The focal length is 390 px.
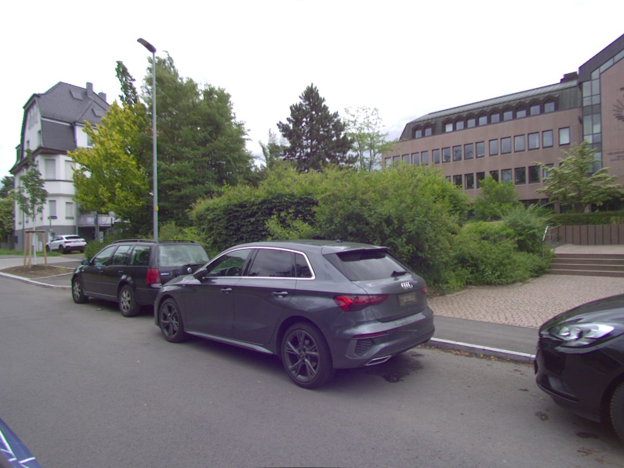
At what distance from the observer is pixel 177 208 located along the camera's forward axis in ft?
65.1

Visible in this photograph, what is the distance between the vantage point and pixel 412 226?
26.6 feet

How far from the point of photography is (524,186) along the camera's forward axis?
44158mm

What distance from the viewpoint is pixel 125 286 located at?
7405 millimetres

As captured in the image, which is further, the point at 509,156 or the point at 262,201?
the point at 509,156

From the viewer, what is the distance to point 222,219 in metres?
12.2

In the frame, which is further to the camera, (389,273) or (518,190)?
(518,190)

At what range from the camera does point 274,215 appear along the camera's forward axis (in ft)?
36.0

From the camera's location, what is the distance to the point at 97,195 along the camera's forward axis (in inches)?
813

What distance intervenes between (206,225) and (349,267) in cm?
1093

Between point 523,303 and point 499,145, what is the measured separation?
144 feet

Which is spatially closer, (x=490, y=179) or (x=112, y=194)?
(x=112, y=194)

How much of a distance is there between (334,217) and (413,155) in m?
47.4

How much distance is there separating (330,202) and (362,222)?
1078mm

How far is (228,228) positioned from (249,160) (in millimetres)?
12101

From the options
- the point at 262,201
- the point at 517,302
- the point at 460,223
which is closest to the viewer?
the point at 517,302

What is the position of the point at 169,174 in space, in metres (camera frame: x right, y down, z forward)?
(-6.97, -2.82, 18.81)

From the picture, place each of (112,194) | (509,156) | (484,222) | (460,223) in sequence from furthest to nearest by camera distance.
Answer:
1. (509,156)
2. (112,194)
3. (484,222)
4. (460,223)

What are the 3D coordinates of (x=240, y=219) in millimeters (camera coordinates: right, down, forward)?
(-2167, -439, 11744)

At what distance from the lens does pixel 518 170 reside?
47644 mm

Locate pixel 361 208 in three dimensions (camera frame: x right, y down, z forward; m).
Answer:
(1.05, -0.54, 8.34)

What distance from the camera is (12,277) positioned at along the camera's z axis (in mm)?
15210

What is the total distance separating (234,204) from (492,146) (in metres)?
47.6
